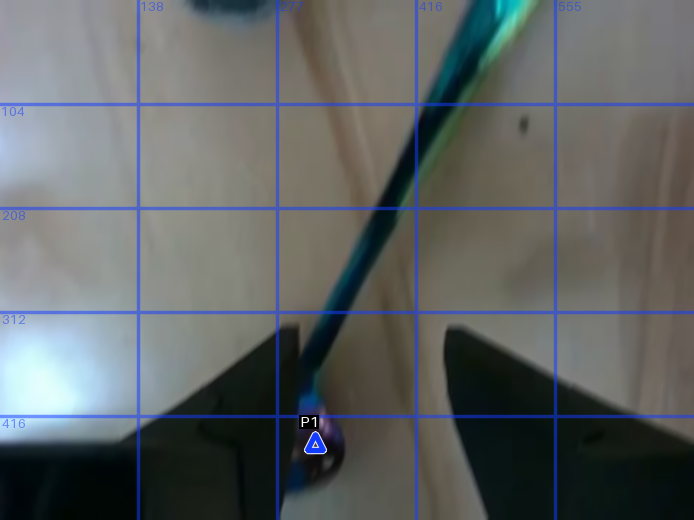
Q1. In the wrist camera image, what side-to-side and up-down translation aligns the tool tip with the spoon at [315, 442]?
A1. left by 0.6 in / down by 1.4 in

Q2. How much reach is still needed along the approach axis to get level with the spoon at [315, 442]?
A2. 0.3 in

